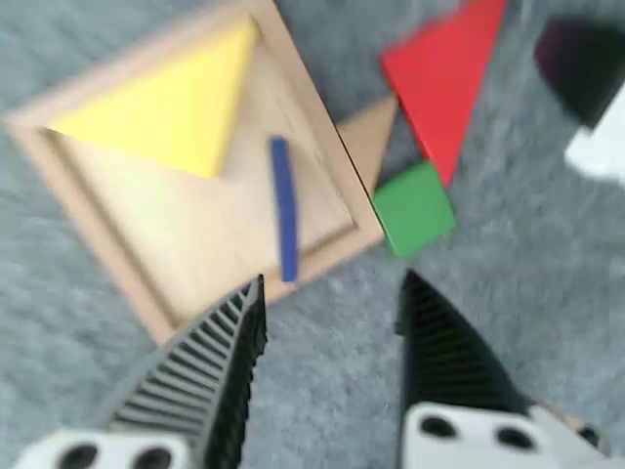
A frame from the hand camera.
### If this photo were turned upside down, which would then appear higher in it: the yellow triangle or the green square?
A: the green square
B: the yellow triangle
A

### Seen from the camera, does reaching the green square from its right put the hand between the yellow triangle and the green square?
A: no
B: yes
A

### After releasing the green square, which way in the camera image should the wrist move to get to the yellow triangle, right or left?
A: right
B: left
B

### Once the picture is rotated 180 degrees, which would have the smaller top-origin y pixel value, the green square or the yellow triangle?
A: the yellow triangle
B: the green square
B

